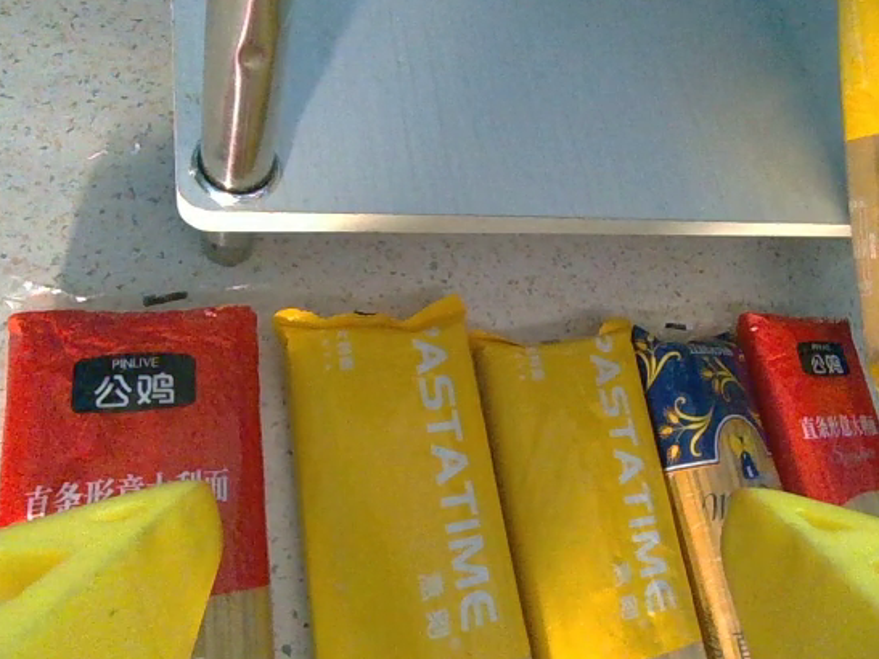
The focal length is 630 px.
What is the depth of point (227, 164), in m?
0.212
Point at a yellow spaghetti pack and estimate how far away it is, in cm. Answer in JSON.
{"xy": [413, 589], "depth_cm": 23.2}
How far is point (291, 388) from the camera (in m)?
0.258
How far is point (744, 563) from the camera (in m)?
0.086
